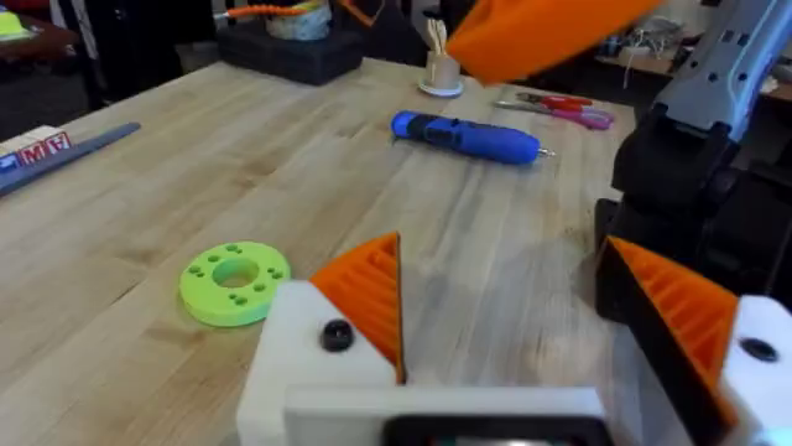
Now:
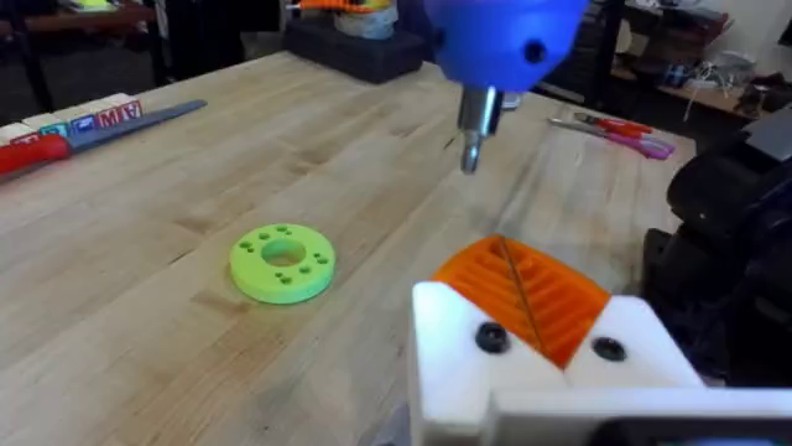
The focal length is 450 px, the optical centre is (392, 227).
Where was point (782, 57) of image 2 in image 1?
[707, 17]
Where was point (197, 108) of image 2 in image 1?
[131, 132]
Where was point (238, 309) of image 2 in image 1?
[194, 337]
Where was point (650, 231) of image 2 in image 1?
[599, 201]
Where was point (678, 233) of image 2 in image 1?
[624, 202]
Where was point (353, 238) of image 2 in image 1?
[308, 247]
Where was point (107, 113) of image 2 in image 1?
[30, 149]
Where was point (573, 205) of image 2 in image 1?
[524, 184]
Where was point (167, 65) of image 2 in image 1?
[102, 86]
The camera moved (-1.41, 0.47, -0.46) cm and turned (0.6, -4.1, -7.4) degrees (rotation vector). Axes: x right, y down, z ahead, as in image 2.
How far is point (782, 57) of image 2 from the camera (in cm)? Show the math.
Same point in image 1: (707, 17)
Lens distortion: small
Corrected for the turn = (707, 17) rotated by (-0.6, 4.1, 7.4) degrees = (782, 57)
Parallax in x = 782 - 782 = 0 px, too small to triangulate
Depth by eye: about 182.4 cm
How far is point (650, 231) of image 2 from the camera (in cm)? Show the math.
Same point in image 1: (599, 201)
Lens distortion: small
Corrected for the turn = (599, 201) rotated by (-0.6, 4.1, 7.4) degrees = (641, 235)
Parallax in x = 641 - 650 = -9 px, too small to triangulate
Depth by eye: about 52.3 cm
